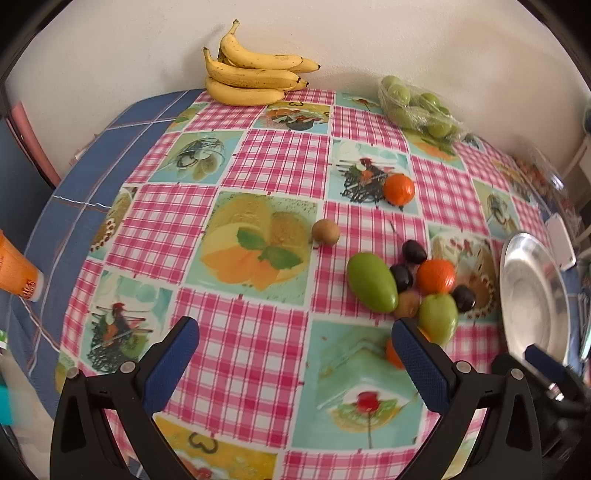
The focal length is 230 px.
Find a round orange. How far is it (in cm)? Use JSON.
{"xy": [436, 276], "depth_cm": 17.3}
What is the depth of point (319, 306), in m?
0.194
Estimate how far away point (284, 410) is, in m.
0.151
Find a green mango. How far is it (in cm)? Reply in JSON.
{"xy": [370, 280], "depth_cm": 17.3}
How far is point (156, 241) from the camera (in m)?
0.221
